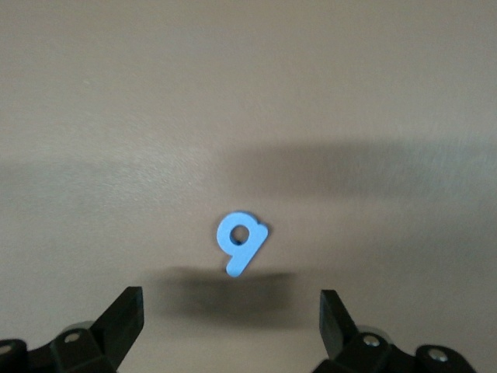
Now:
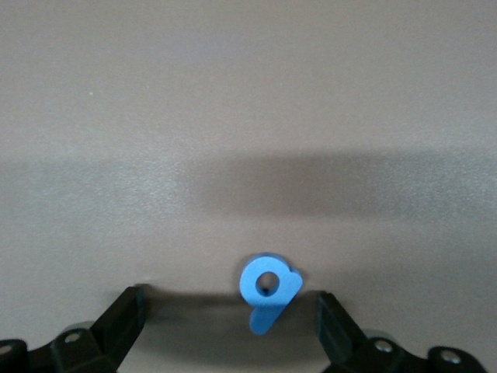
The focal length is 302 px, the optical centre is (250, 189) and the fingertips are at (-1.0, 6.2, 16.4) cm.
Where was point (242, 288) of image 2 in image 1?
[218, 239]
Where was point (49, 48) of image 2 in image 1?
[45, 45]
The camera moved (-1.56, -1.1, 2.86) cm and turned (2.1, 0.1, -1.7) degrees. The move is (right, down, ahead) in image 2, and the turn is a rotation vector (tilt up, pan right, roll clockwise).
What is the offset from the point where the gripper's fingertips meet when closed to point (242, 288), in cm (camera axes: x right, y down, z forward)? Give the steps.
In image 1: (218, 239)
Lens distortion: small
Without the rotation = (218, 239) rotated by (-2.1, -0.1, 1.7) degrees = (216, 249)
Parallax in y = 249 - 288 = -39 px
Pixels from centre = 249 - 189 = 60 px
Depth = (focal length · move down - pixels from centre · move ahead) / parallax = (302 · (-1.1) - 60 · 2.86) / (-39) = (-332.2 - 171.6) / (-39) = -503.8 / (-39) = 12.9 cm
Right of the camera = (x - centre x) · depth / focal length = (242 - 250) · 12.9 / 302 = -0.3 cm
Down from the camera = (y - centre y) · depth / focal length = (288 - 189) · 12.9 / 302 = 4.2 cm
From the fingertips = (right, down, depth) - fingertips = (-0.3, 4.2, 12.9) - (-1.0, 6.2, 16.4) = (0.7, -2.0, -3.5) cm
Would the fingertips close on that exact spot? no
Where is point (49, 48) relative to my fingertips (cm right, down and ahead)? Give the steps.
In image 1: (45, 45)
Lens distortion: small
Without the rotation = (45, 45) rotated by (-2.1, -0.1, 1.7) degrees = (52, 52)
Parallax in y = 52 - 48 = 4 px, too small to triangulate
Depth ≈ 14.5 cm
Right of the camera ≈ -9.8 cm
Down from the camera ≈ -6.9 cm
From the fingertips = (right, down, depth) - fingertips = (-9.8, -6.9, 14.5) - (-1.0, 6.2, 16.4) = (-8.8, -13.1, -1.9) cm
Would the fingertips close on that exact spot? no
